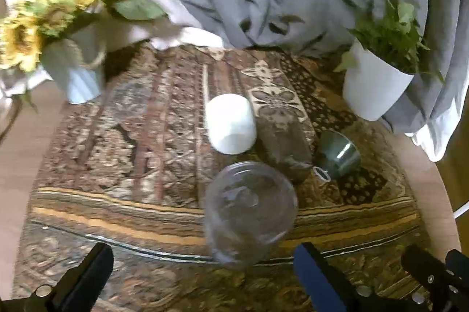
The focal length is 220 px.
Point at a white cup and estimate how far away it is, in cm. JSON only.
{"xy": [231, 127], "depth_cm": 28.0}
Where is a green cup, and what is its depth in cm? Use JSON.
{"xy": [336, 158], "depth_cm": 26.3}
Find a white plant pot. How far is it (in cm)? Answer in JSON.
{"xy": [374, 84], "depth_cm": 29.8}
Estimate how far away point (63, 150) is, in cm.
33.6
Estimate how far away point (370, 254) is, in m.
0.232
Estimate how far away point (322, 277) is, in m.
0.077
